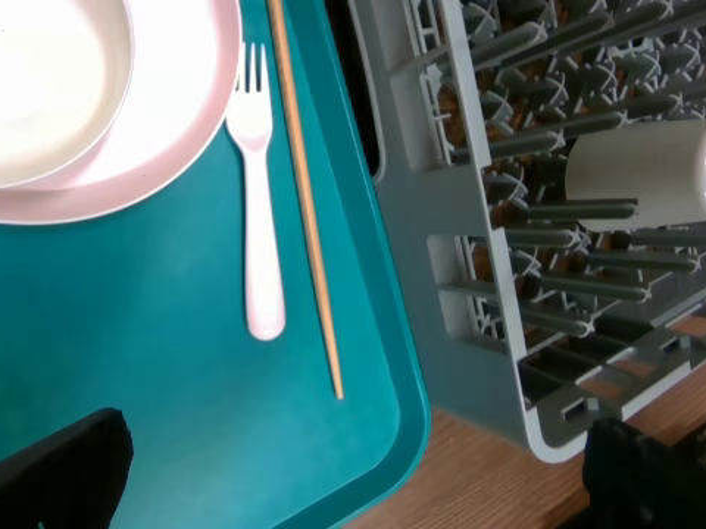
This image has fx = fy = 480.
For a person standing where the camera is and facing the same way, which hand, left or right, is farther from the teal tray at (x=61, y=322)? -> right
Would turning the camera left reduce the error in centring the white cup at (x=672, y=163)? -> no
Fill the blank with left or right so the sentence is incorrect for the camera view: 'The gripper is not to the ___ of the white cup.' -> left
